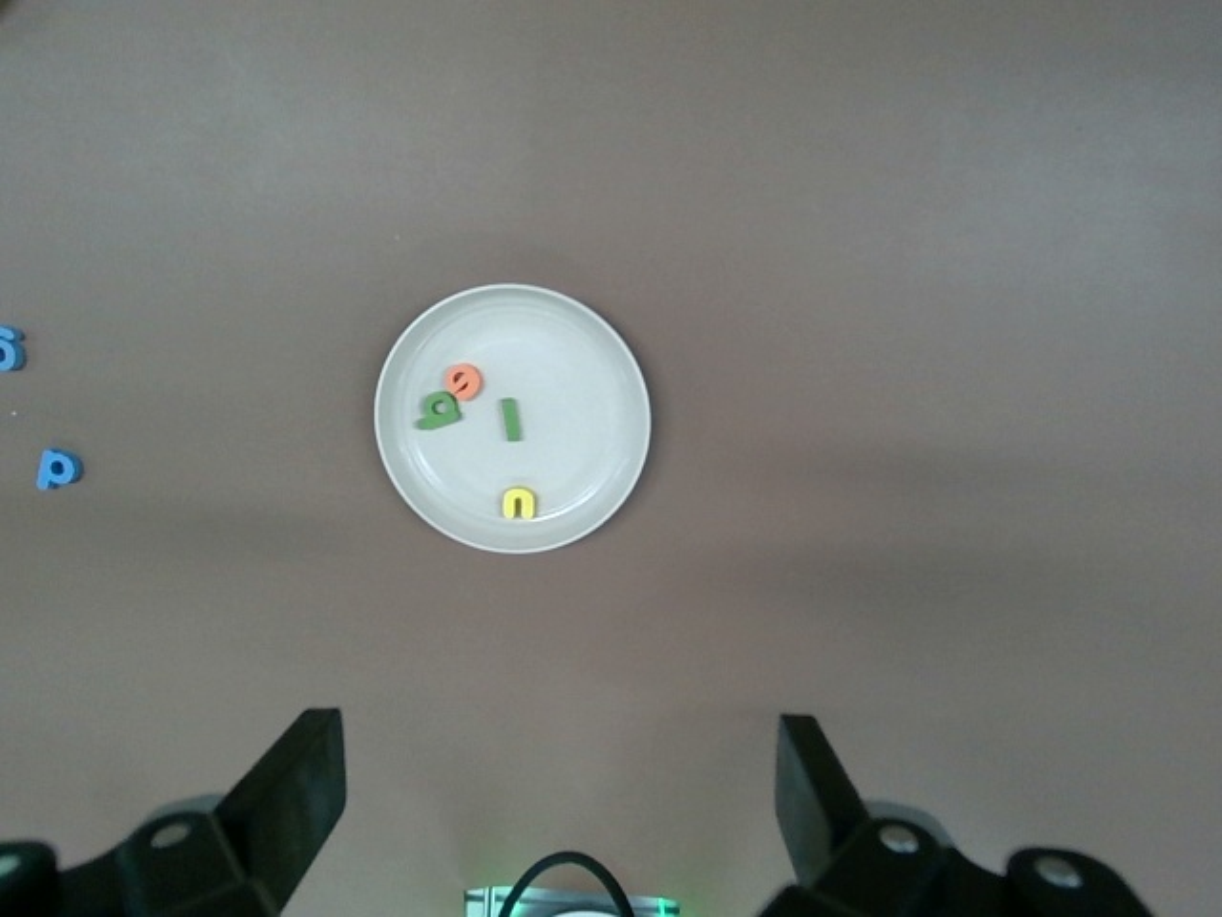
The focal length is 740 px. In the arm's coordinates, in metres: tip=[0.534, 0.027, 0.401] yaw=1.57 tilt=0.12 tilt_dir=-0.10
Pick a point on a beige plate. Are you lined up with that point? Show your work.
Beige plate: pixel (571, 381)
Where the gripper would land: (601, 418)
Gap right in the picture: about -0.021 m
Gap up in the picture: about 0.028 m
Picture right, in the arm's axes = (cos(yaw), sin(yaw)) = (cos(1.57), sin(1.57)) = (0.001, 1.000)
Picture up, in the arm's axes = (-sin(yaw), cos(yaw)) = (-1.000, 0.001)
Move = gap right * picture right + gap up * picture up = -0.021 * (0.001, 1.000) + 0.028 * (-1.000, 0.001) = (-0.028, -0.021) m
New position = tip + move = (0.534, 0.027) + (-0.028, -0.021) = (0.506, 0.006) m
Distance to move = sqrt((-0.028)^2 + (-0.021)^2) = 0.035 m
Lined up (within 0.02 m)? 0.035 >= 0.02, so no
